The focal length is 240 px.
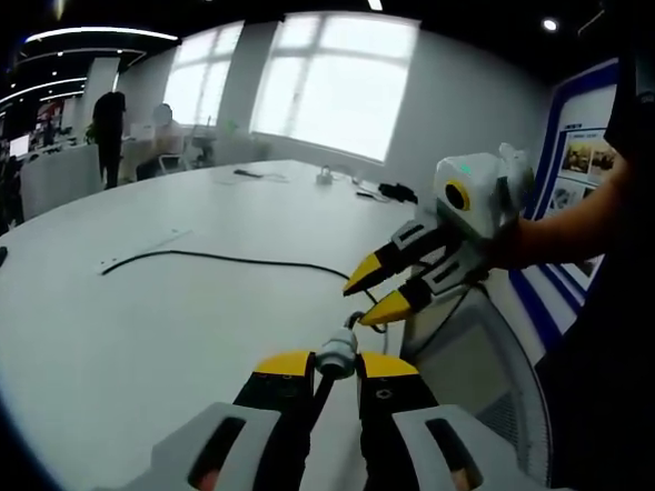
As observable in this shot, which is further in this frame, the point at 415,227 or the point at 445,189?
the point at 415,227

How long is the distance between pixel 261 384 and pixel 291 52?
3.358 metres

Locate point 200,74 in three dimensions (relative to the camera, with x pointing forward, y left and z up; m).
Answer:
(2.849, 2.226, 2.960)

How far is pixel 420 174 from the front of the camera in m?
2.190

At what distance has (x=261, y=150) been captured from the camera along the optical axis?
287.5cm

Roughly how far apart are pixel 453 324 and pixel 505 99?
8.311 ft

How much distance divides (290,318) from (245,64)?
12.038 ft

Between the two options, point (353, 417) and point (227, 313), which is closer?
point (353, 417)

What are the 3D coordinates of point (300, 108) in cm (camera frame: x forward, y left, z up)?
(248.6, 33.1, 165.2)

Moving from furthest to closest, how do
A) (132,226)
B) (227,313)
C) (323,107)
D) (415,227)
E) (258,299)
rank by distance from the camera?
(323,107)
(132,226)
(258,299)
(227,313)
(415,227)

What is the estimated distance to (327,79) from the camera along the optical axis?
223.3cm

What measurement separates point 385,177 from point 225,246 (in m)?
2.131

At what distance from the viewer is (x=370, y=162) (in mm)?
2371

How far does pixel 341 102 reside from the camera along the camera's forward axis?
2279mm

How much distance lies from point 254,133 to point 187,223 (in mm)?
2736

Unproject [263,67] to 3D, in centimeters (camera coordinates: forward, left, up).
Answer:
(245.5, 89.9, 243.4)

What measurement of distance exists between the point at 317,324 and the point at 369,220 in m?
0.675

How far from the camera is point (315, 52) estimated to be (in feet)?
7.060

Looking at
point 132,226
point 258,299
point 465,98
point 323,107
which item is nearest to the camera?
point 258,299

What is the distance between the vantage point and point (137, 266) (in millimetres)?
380

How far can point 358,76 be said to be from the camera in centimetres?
208.8

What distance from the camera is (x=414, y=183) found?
7.381 ft

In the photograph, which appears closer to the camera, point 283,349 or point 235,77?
point 283,349
